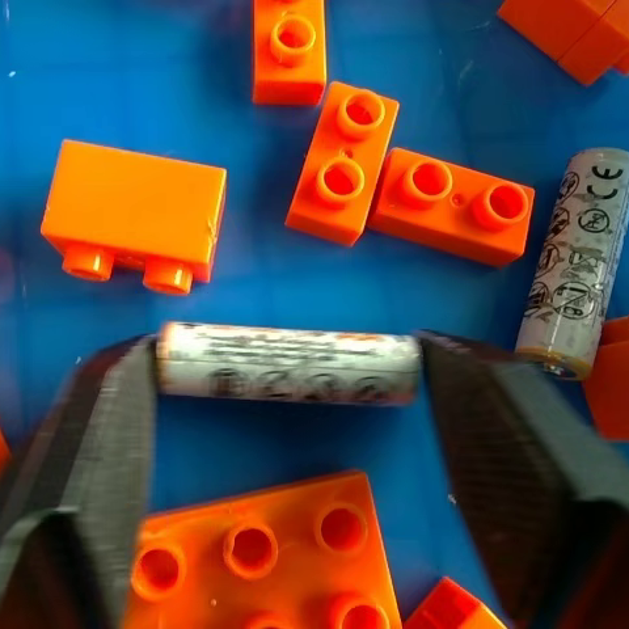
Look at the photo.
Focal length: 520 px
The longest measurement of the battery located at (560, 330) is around 51 millimeters.
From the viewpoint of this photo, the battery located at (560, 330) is 103 millimeters away.
